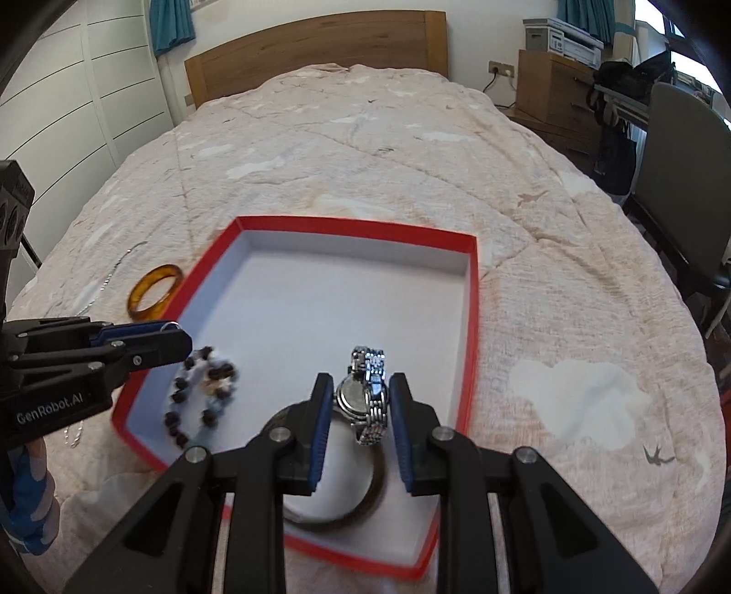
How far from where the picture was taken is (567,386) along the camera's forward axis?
0.13m

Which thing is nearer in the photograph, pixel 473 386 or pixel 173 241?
pixel 473 386

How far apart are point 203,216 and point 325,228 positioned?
0.22 meters

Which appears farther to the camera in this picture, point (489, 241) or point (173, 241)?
point (173, 241)

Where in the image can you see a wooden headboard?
[319,41]

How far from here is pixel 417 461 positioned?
0.07m

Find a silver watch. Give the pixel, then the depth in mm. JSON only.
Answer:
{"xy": [368, 402], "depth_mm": 116}

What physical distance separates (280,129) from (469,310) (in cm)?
66.8

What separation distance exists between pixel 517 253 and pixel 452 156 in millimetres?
231

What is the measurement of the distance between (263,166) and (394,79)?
2.749ft

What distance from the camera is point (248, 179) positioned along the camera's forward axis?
1.260 feet

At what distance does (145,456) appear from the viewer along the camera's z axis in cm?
11.2

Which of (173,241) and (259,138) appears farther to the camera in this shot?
(259,138)

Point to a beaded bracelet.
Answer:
(200, 392)

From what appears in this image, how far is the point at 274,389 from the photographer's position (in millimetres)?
170

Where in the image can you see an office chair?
(685, 160)

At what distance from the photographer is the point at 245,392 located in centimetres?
16.9

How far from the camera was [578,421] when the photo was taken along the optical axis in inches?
4.66

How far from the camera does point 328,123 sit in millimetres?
568

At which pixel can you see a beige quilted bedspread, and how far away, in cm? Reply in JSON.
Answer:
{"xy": [411, 151], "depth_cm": 39.9}

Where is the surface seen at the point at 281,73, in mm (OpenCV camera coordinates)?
(-463, -1352, 1143)

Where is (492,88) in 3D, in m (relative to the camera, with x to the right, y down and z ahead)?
(0.786, -1.321, 1.160)
